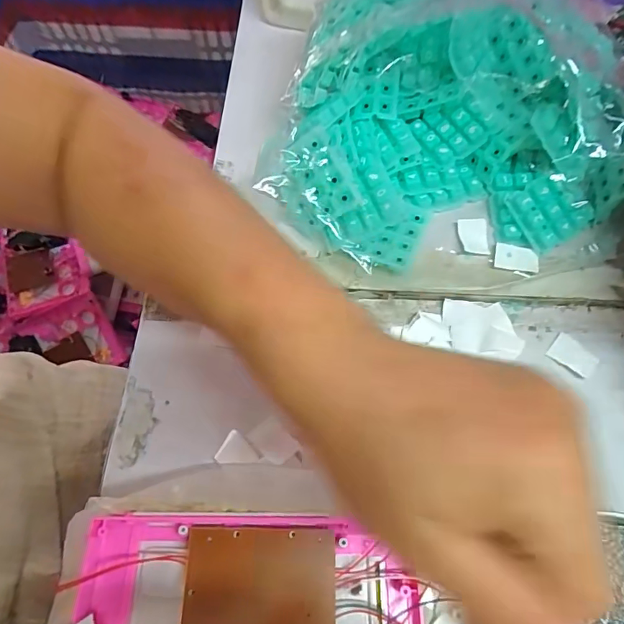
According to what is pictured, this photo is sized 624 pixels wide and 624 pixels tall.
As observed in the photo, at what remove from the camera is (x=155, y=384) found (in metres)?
0.302

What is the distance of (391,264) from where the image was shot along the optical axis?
316 millimetres

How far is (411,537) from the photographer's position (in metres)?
0.131

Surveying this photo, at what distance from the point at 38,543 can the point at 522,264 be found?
1.311 ft

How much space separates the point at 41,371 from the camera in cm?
40.4

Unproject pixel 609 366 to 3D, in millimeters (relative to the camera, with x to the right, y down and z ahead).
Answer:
(198, 37, 301)

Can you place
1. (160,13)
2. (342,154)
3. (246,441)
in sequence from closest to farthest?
(246,441) → (342,154) → (160,13)

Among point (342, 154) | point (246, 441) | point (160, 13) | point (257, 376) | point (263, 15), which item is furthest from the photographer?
point (160, 13)

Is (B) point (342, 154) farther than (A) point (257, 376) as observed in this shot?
Yes

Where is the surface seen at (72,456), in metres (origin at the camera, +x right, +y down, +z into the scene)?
(-0.188, 0.113, 0.356)

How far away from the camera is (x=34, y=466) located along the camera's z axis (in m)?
0.338

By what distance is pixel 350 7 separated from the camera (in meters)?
0.321

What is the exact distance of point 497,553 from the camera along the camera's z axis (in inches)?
5.04

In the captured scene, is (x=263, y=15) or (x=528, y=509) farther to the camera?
(x=263, y=15)

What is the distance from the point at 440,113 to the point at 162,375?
27.5cm

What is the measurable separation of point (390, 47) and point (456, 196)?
4.52 inches

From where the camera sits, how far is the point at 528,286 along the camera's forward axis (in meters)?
0.318

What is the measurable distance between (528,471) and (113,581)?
0.687 feet

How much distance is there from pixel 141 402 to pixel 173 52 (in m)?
0.969

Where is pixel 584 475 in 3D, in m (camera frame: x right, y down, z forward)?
(0.071, 0.043, 0.117)

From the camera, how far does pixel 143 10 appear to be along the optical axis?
3.129 feet

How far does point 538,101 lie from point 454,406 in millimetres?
294

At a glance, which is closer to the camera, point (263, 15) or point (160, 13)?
point (263, 15)
